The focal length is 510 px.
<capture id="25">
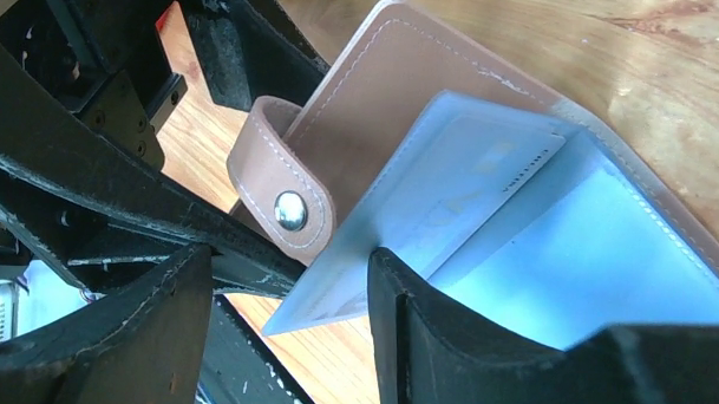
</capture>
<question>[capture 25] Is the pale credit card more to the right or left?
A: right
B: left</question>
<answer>A</answer>
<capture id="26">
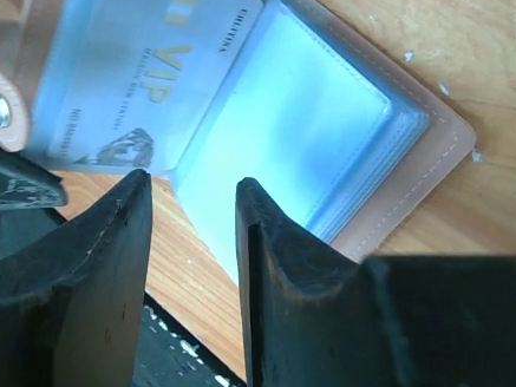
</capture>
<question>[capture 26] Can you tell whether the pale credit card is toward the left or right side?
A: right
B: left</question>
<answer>B</answer>
